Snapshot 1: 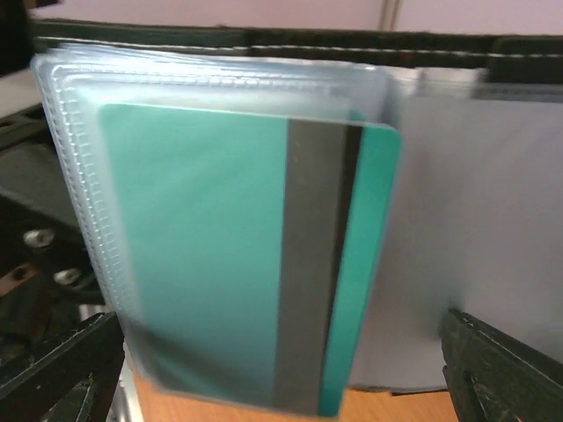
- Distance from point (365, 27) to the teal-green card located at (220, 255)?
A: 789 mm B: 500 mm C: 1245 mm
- A
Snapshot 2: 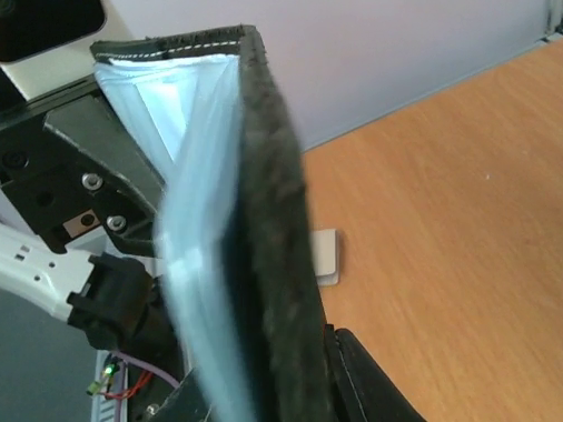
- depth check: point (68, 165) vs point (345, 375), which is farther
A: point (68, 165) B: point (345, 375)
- A
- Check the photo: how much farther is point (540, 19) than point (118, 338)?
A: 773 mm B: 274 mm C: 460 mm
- B
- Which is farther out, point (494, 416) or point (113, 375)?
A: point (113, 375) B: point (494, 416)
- A
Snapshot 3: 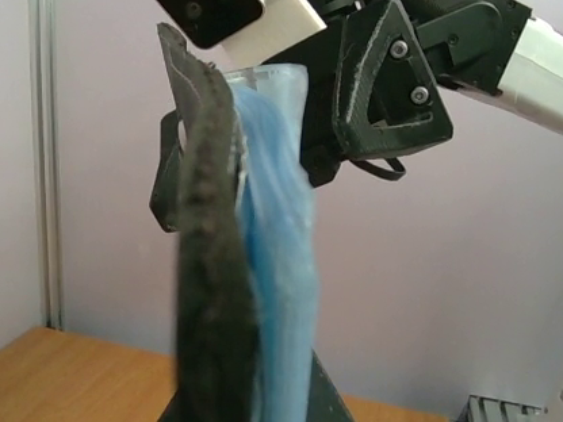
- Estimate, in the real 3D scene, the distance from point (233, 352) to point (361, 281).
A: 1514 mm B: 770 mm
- B
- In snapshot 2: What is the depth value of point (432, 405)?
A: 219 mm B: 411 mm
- B
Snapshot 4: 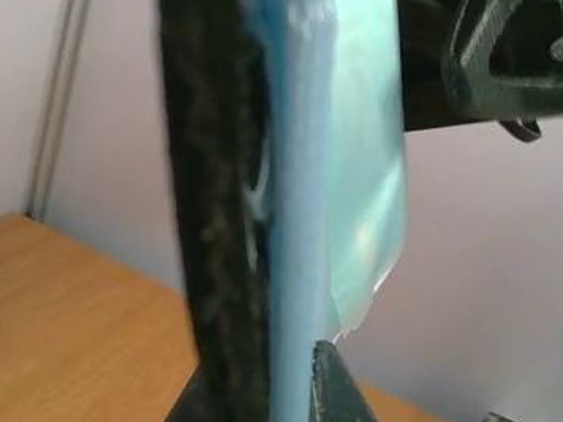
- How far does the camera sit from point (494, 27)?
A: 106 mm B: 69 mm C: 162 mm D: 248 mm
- C
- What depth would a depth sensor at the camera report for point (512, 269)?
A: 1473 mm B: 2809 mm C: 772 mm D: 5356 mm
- C
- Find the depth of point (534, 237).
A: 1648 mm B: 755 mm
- B
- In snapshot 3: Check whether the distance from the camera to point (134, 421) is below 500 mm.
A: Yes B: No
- B
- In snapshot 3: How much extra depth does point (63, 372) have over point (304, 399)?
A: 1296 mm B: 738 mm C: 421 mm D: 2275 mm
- B
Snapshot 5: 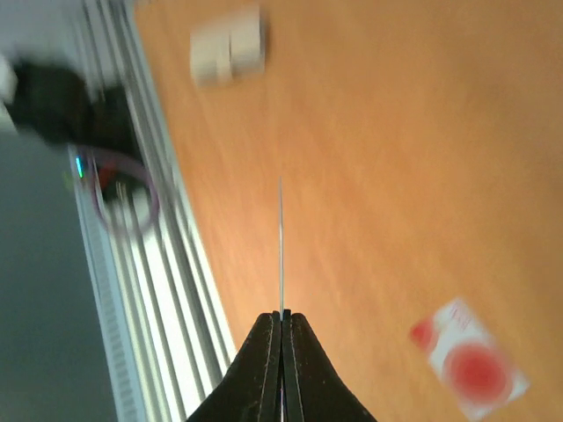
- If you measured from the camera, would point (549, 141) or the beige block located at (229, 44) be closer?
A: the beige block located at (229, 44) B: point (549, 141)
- B
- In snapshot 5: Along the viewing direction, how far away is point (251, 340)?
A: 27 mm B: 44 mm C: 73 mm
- C
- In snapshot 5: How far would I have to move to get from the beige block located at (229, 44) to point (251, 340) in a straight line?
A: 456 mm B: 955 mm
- A
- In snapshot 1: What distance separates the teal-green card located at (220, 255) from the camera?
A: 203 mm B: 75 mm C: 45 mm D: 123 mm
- B
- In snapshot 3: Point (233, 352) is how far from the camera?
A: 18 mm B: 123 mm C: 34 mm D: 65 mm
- D
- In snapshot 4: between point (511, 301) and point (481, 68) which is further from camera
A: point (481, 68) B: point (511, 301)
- B
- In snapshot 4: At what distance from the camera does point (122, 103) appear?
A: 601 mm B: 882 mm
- B
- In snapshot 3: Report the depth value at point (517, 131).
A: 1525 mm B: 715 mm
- B
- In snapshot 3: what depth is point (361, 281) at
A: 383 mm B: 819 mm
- B
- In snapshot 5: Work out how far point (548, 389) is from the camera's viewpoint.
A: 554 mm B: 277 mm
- B
